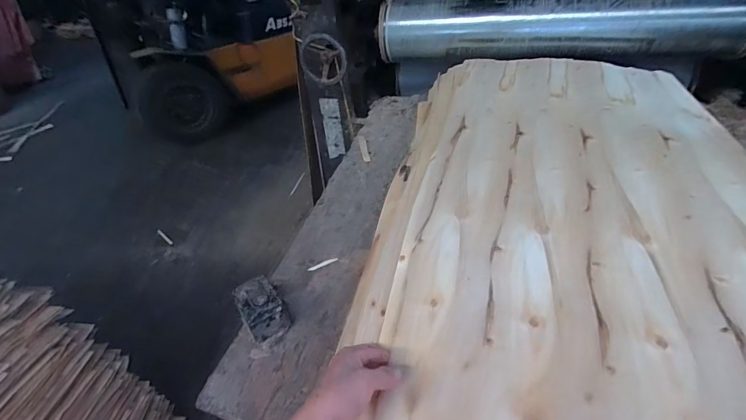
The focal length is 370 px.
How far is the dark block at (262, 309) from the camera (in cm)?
70.0
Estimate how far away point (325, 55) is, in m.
1.206
